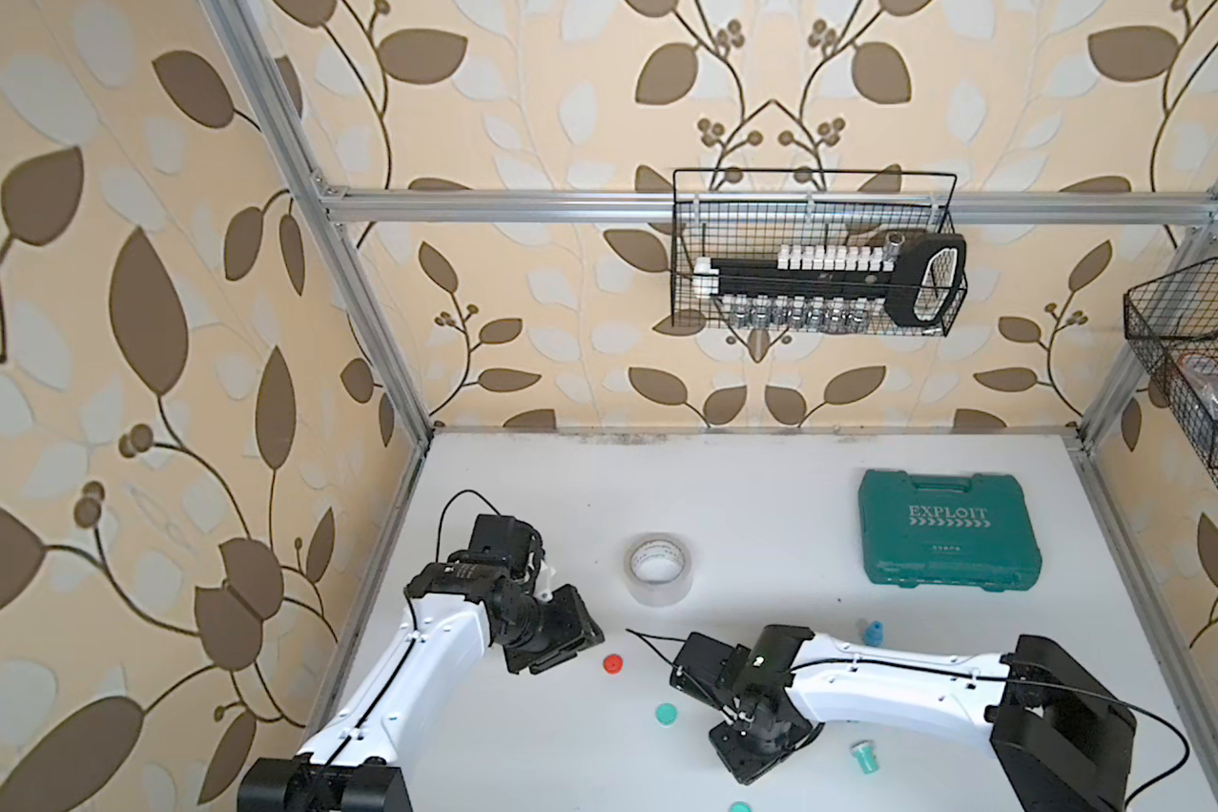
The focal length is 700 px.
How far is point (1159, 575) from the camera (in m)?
1.09
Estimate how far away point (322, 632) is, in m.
0.99
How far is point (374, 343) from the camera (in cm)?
110.6
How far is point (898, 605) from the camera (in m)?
1.01
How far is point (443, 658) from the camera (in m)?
0.54
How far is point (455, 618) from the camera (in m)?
0.57
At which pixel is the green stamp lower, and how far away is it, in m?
(864, 752), 0.868 m
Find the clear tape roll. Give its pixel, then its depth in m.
(658, 568), 1.043 m
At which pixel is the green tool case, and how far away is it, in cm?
(915, 530), 104.3 cm
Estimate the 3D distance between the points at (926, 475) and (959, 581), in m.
0.19
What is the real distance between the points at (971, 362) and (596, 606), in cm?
71.7
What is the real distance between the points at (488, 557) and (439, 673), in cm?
17.3
